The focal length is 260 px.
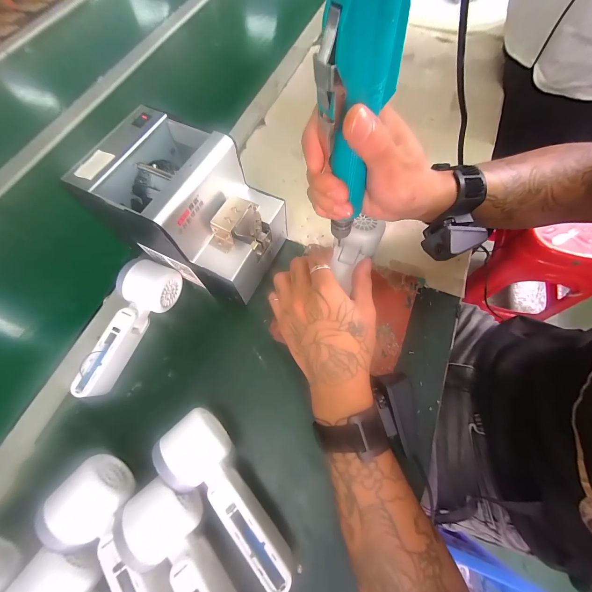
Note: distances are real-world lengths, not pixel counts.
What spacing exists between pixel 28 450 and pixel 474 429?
555mm

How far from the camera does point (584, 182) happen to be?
0.895 feet

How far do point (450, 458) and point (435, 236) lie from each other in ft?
1.12

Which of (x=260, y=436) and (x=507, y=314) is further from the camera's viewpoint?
(x=507, y=314)

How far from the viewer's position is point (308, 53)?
55.2 cm

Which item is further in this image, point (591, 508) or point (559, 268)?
point (559, 268)

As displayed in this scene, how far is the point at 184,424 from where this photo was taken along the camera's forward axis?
265mm

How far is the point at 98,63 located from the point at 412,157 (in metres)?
1.36

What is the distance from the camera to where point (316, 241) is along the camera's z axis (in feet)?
1.28

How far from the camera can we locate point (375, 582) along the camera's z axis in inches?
7.72

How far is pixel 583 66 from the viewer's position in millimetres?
385

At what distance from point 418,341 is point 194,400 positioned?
0.920ft

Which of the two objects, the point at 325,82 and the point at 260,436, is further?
the point at 260,436

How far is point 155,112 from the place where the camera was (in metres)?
0.28

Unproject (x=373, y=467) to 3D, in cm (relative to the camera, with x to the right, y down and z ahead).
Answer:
(6.3, 13.9, 21.3)

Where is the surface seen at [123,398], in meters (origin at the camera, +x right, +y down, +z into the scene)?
(-0.204, 0.121, 0.311)

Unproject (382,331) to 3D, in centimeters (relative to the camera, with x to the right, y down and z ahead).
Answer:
(9.7, 4.0, 29.4)

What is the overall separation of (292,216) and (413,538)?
0.38m

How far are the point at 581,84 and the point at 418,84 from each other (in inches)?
9.59

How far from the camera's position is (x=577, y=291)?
0.74 metres

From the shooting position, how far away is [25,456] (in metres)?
0.28

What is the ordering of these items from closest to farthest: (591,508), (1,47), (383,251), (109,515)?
(591,508) < (109,515) < (383,251) < (1,47)

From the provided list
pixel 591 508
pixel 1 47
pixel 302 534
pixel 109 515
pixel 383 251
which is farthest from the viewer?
pixel 1 47
